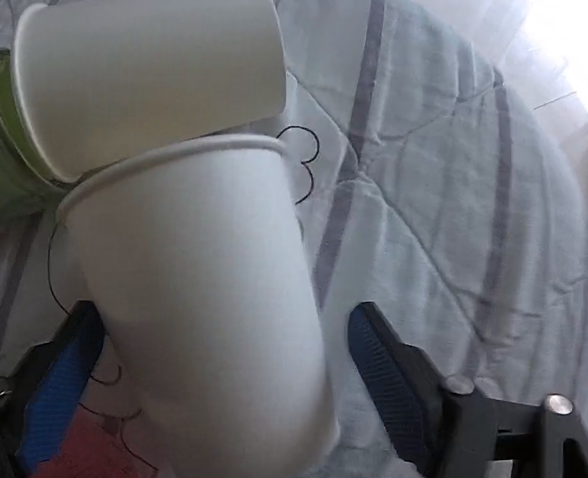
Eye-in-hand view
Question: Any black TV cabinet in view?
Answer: no

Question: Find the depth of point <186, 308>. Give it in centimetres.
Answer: 8.7cm

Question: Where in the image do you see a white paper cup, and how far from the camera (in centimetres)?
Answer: <206, 312>, 8.8cm

